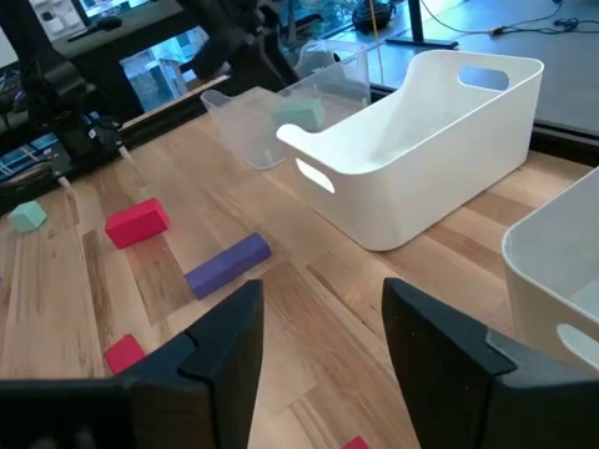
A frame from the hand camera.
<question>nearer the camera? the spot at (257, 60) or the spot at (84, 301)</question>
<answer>The spot at (84, 301).</answer>
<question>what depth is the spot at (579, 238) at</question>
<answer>22.5 cm.</answer>
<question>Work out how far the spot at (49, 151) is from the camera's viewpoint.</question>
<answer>74.0 cm.</answer>
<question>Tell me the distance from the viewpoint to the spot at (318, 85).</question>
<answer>47.8 cm.</answer>
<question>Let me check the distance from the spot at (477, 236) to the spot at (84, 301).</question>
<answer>36.0 cm.</answer>
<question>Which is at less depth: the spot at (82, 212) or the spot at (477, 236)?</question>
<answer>The spot at (477, 236).</answer>
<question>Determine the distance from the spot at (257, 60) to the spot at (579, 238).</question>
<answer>38.5 cm.</answer>
